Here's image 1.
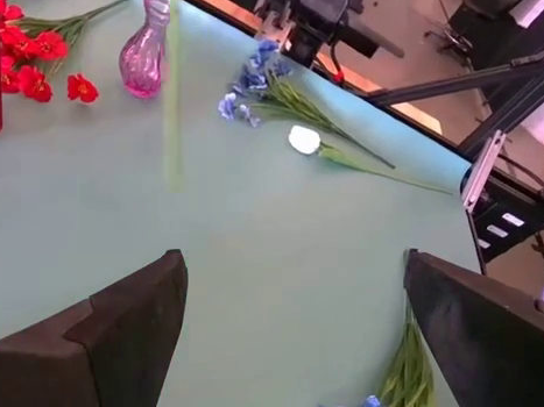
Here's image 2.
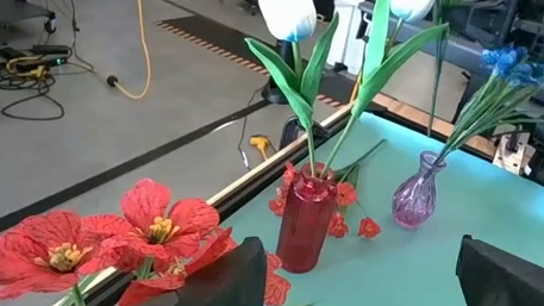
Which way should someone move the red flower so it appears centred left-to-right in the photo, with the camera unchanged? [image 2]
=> left
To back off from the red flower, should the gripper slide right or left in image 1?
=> right
